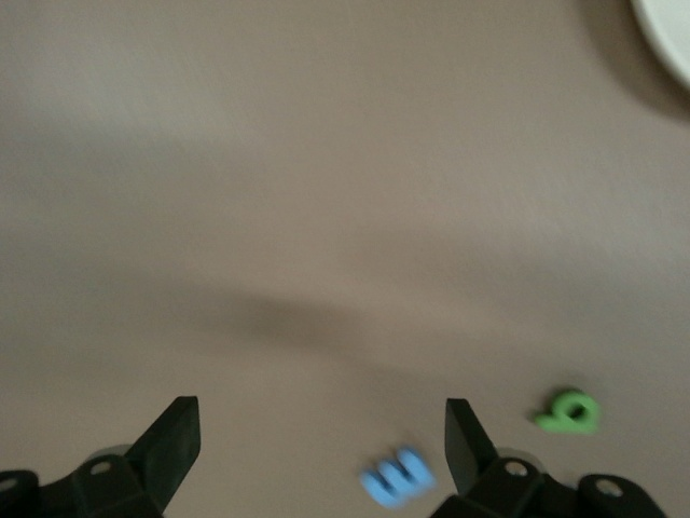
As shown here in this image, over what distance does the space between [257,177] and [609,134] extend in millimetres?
187

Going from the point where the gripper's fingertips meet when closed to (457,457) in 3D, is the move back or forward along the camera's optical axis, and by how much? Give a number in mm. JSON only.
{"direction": "back", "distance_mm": 32}

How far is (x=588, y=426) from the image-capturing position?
0.788ft

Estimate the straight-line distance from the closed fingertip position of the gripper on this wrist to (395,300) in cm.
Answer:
8.9

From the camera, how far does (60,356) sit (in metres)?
0.239

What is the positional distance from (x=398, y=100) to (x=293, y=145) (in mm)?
58

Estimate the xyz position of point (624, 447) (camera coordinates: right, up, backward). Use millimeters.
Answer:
(169, -112, -253)

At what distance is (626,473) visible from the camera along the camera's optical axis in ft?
0.841

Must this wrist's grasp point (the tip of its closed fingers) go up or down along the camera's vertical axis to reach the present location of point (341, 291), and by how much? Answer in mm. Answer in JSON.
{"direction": "up", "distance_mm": 47}

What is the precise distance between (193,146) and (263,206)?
0.156 ft

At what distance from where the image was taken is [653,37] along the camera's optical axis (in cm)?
18.7

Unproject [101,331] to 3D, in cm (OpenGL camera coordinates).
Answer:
(-14.0, -3.9, -23.6)

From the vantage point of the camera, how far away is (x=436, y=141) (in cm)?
21.8

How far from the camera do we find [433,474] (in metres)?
0.255

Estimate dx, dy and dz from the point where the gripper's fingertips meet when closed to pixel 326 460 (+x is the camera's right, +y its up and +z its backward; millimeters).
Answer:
(-3, -57, -89)

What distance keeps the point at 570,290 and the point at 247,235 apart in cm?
18.2

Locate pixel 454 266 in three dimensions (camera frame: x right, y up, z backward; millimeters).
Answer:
(58, -1, -230)

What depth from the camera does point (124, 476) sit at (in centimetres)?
10.0

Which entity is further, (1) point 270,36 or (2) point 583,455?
(2) point 583,455

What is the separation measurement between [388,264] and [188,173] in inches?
4.64

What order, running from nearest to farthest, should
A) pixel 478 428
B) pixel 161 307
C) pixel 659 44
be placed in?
pixel 478 428
pixel 659 44
pixel 161 307

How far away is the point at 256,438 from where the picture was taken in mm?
250

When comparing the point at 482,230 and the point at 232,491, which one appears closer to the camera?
the point at 482,230

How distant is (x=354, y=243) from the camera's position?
0.747 feet

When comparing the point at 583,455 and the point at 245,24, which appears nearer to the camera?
the point at 245,24

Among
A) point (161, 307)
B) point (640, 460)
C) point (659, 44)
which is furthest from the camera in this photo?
point (640, 460)

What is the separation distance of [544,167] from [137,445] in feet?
0.718
